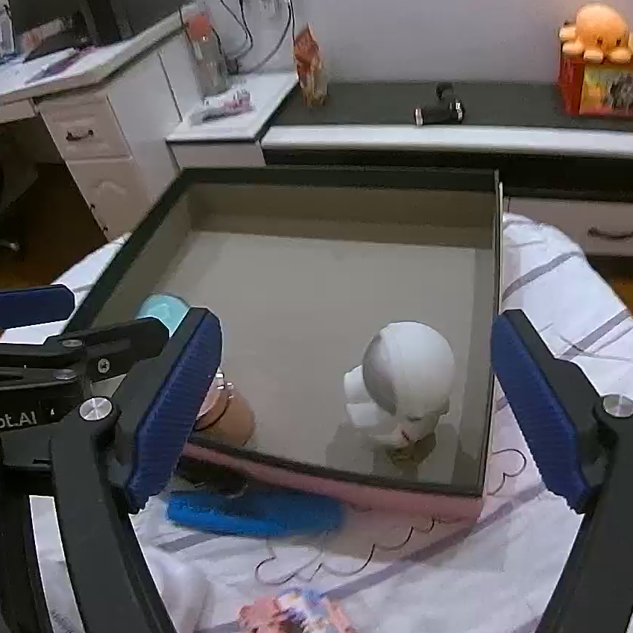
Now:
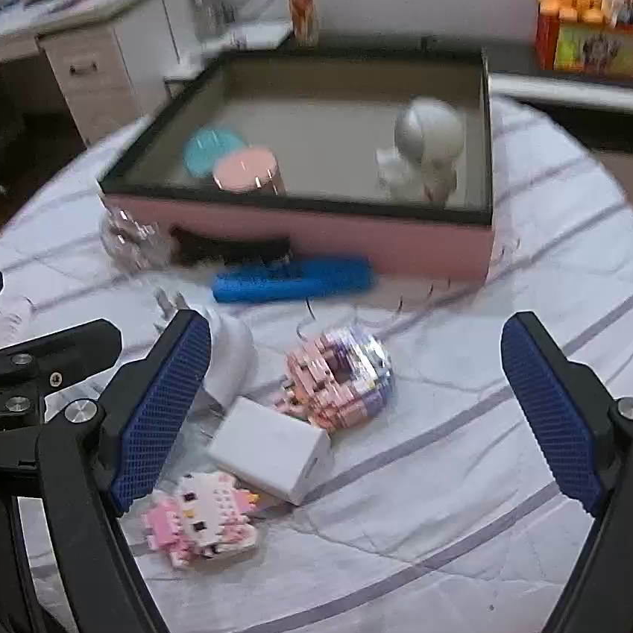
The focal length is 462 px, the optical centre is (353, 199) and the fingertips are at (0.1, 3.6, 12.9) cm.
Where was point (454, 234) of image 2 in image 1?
[433, 498]
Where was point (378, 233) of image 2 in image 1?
[345, 488]
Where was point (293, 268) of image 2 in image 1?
[252, 503]
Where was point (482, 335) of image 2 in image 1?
[462, 591]
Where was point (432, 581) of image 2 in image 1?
out of view
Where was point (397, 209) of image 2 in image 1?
[362, 478]
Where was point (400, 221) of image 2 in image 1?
[368, 485]
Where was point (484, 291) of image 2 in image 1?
[472, 538]
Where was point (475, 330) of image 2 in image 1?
[455, 586]
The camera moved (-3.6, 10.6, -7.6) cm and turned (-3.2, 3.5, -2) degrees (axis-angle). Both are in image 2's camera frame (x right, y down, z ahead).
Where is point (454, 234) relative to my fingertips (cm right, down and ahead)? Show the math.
Same point in image 1: (433, 498)
Lens distortion: too large to triangulate
Depth by eye ≈ 25.8 cm
Right of the camera = (x − centre x) × depth ÷ focal length = (454 − 353) × 25.8 ÷ 462 = 5.6 cm
Down from the camera = (y − centre y) × depth ÷ focal length = (234 − 199) × 25.8 ÷ 462 = 2.0 cm
From the fingertips = (right, down, depth) − fingertips = (5.6, 2.0, 25.8) − (0.1, 3.6, 12.9) = (5.5, -1.6, 12.9) cm
Between the fingers? no
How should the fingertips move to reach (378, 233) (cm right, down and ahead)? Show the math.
Same point in image 1: (345, 488)
Lens distortion: too large to triangulate
Depth by eye ≈ 27.1 cm
Right of the camera = (x − centre x) × depth ÷ focal length = (378 − 353) × 27.1 ÷ 462 = 1.5 cm
Down from the camera = (y − centre y) × depth ÷ focal length = (233 − 199) × 27.1 ÷ 462 = 2.0 cm
From the fingertips = (right, down, depth) − fingertips = (1.5, 2.0, 27.1) − (0.1, 3.6, 12.9) = (1.4, -1.6, 14.2) cm
Between the fingers? no
